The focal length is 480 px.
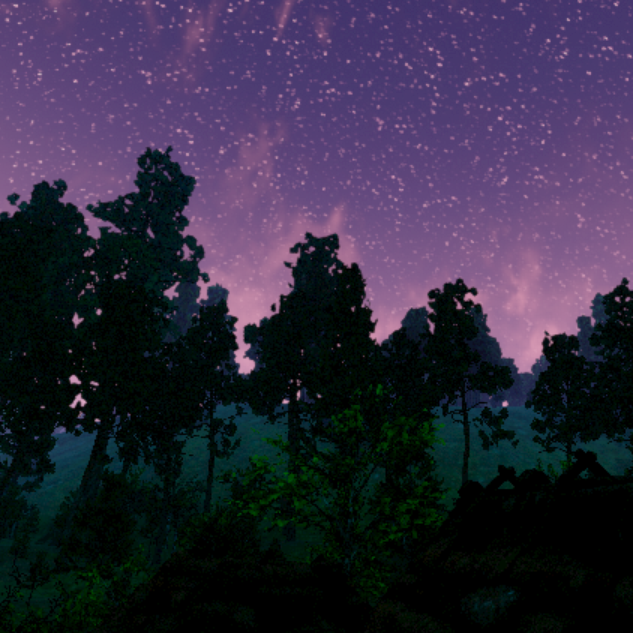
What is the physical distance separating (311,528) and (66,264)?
49.4 metres

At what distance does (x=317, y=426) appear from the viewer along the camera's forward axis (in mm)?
53821

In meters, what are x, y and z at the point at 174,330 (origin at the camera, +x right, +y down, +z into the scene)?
(-21.91, 2.38, 77.85)

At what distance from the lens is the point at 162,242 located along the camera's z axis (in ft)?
267

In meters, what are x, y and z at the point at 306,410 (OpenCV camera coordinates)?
(-0.92, 11.05, 56.18)

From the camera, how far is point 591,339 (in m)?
51.6

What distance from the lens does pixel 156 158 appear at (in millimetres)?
82542

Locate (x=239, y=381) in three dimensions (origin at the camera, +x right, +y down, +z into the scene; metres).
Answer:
(-8.80, 7.74, 57.12)

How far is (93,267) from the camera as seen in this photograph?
6886 cm

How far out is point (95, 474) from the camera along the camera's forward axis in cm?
6445

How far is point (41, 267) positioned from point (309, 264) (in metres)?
33.8

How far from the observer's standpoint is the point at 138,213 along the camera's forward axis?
77586 mm

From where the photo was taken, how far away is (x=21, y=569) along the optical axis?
47.8 m

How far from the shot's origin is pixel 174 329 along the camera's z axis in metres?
77.7
